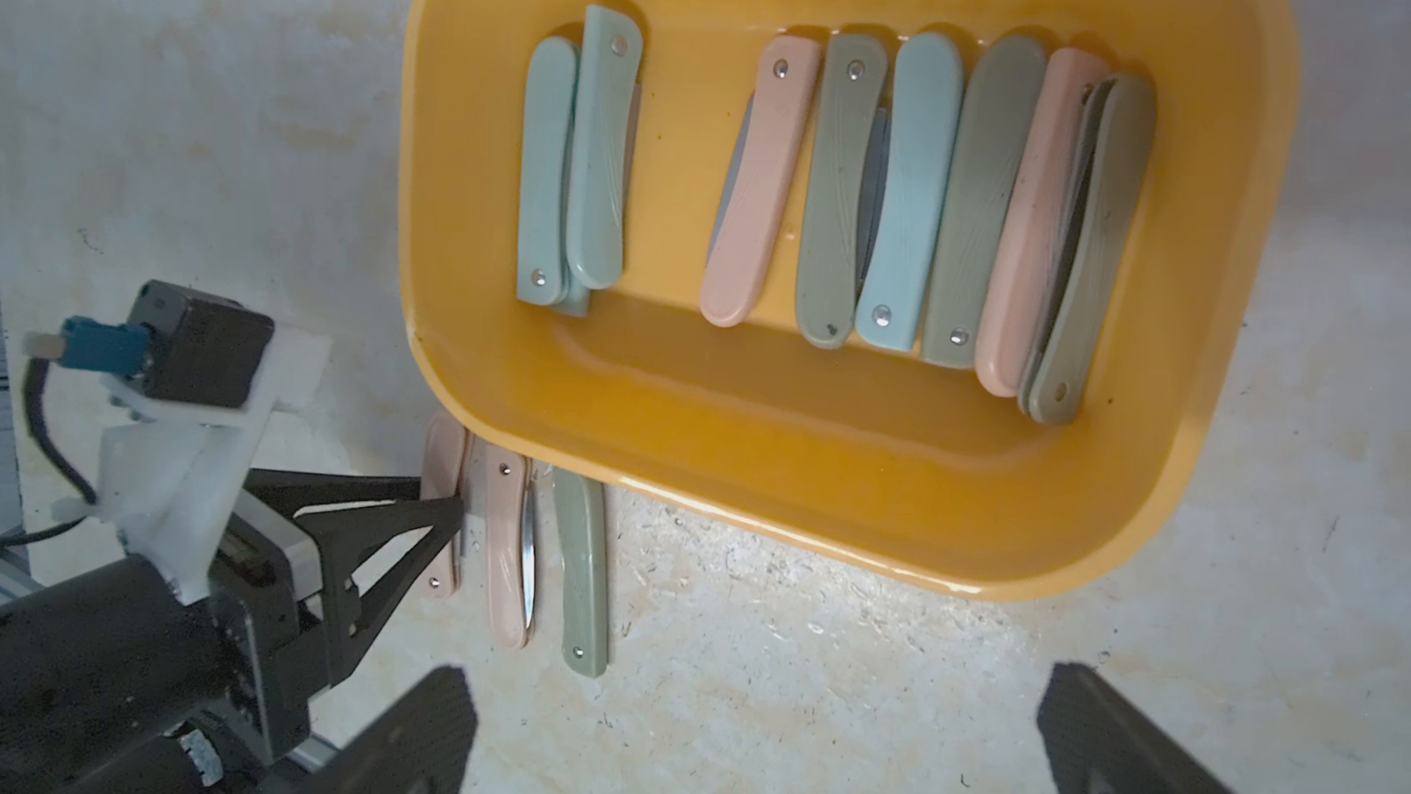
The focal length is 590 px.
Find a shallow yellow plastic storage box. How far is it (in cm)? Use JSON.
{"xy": [853, 450], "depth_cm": 21.9}
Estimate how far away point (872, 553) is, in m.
0.17
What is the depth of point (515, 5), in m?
0.21
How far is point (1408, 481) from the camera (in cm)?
17.4
